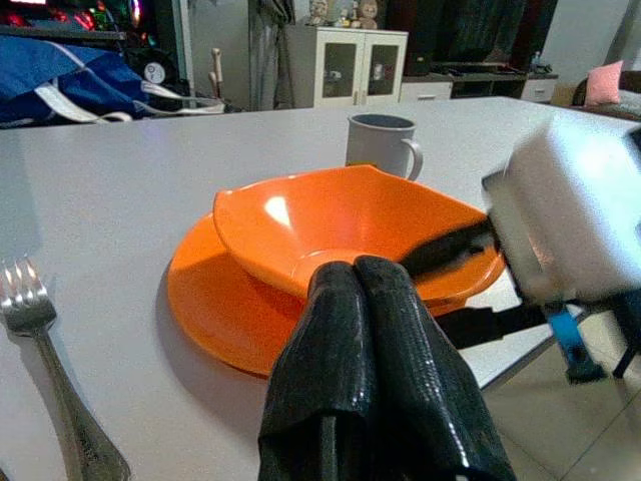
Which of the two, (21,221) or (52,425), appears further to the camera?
(21,221)

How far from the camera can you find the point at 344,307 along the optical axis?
0.073 m

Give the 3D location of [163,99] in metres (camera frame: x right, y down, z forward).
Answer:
(-0.323, -0.284, 0.824)

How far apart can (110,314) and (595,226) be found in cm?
25.7

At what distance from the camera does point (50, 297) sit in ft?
0.868

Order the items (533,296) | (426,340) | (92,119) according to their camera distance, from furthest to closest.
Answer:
1. (92,119)
2. (533,296)
3. (426,340)

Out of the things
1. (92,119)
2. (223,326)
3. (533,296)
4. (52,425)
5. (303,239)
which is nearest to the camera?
(533,296)

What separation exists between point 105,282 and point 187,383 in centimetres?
11.5

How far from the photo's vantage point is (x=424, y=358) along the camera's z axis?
0.063m

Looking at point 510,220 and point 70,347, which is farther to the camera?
point 70,347

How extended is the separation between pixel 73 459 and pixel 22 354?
0.267 ft

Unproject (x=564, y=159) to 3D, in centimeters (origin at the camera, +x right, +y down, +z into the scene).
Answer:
(6.7, -2.2, 11.2)

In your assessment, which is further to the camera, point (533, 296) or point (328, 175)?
point (328, 175)

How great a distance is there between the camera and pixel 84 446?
17.9 centimetres

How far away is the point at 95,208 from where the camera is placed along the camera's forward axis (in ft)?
1.265

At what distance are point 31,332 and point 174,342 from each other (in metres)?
0.083

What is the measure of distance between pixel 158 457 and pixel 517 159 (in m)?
0.185

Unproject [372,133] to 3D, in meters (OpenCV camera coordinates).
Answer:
(0.053, -0.115, 0.440)

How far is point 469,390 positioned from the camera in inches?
2.44

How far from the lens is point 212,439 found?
0.187 m

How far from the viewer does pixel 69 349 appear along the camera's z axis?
227mm

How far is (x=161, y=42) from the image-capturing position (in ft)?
3.492
